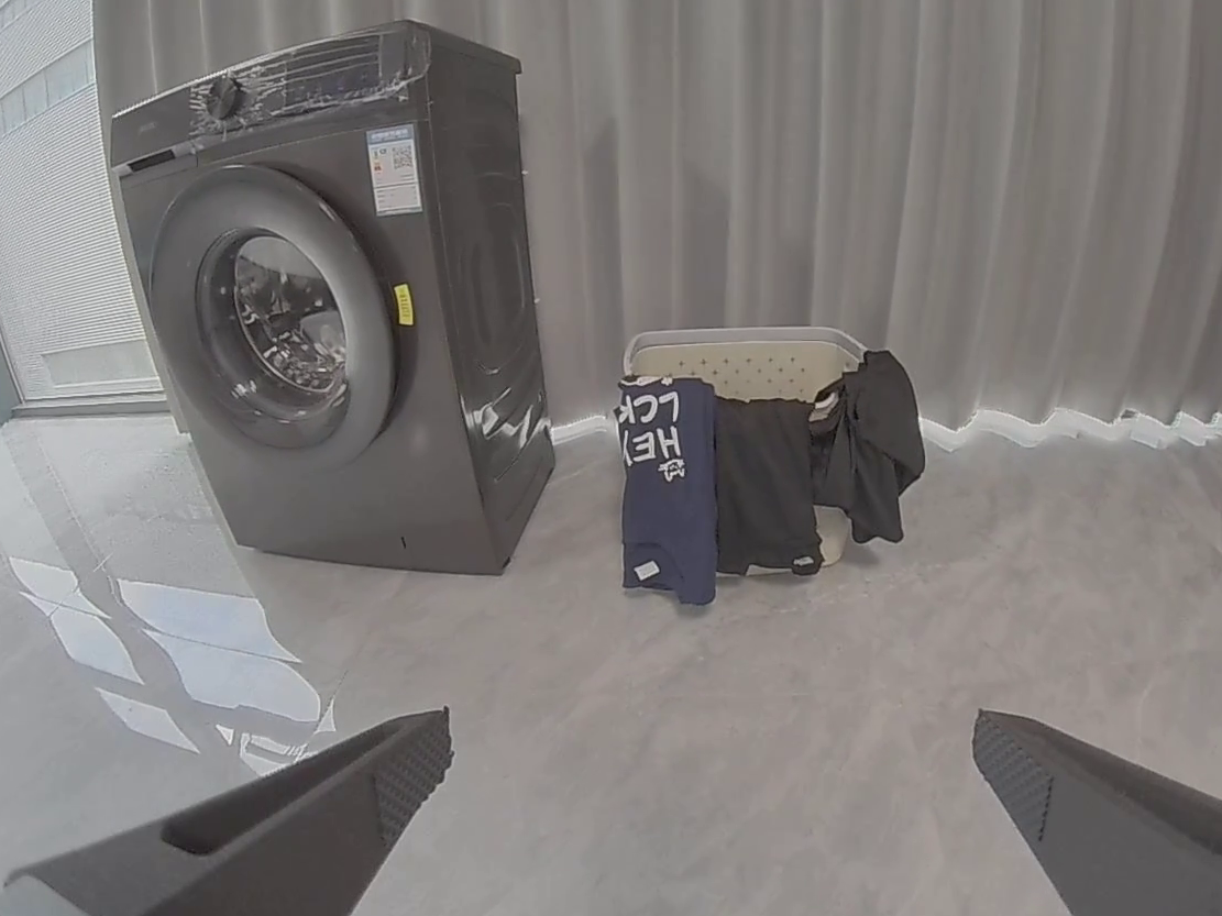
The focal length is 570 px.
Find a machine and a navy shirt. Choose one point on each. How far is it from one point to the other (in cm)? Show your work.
Machine: at (326, 211), depth ≈ 62.7 cm
Navy shirt: at (663, 416), depth ≈ 76.1 cm
Gap in the image plane ≈ 50.1 cm
Depth gap = 76.1 − 62.7 = 13.4 cm
Distance = √(gap in the image plane² + depth gap²) = √(50.1² + 13.4²) = 51.9 cm
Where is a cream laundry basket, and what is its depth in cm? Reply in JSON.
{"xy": [750, 363], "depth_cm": 102.8}
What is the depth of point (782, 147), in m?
1.147
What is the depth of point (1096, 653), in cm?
74.8
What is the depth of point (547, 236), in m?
1.211
